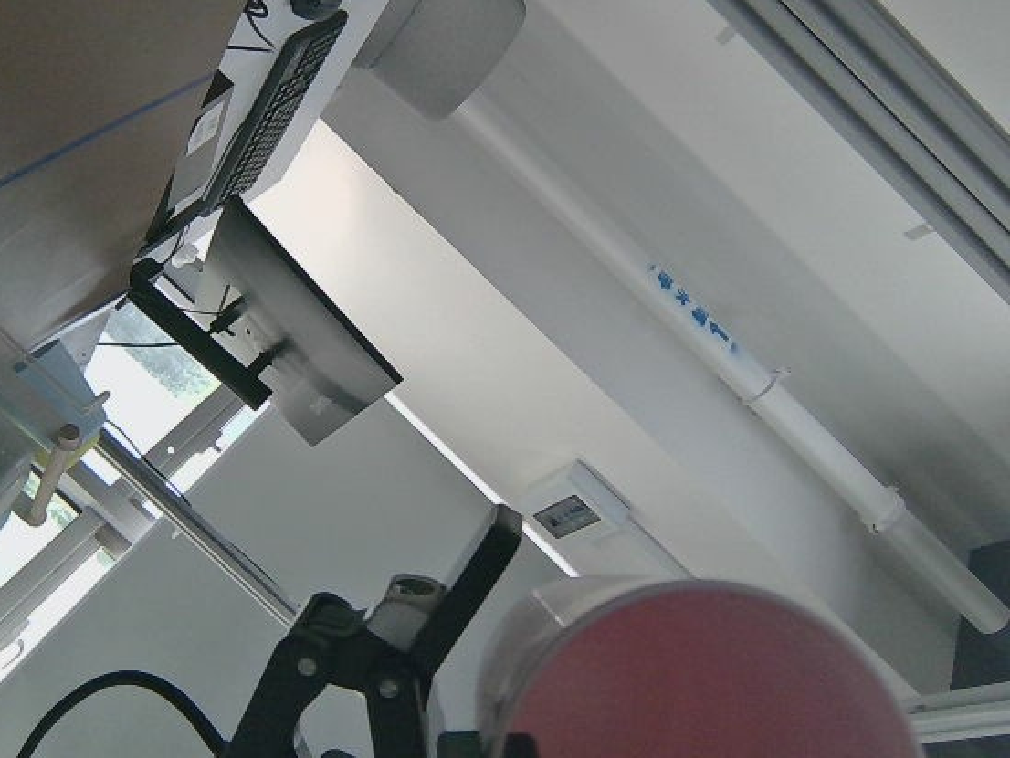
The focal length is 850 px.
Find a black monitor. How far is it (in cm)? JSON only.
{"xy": [265, 329], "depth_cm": 122.8}
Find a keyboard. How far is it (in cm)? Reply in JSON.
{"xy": [305, 50], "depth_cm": 125.0}
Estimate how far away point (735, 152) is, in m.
2.599
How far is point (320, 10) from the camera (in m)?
1.126
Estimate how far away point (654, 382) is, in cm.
257.8
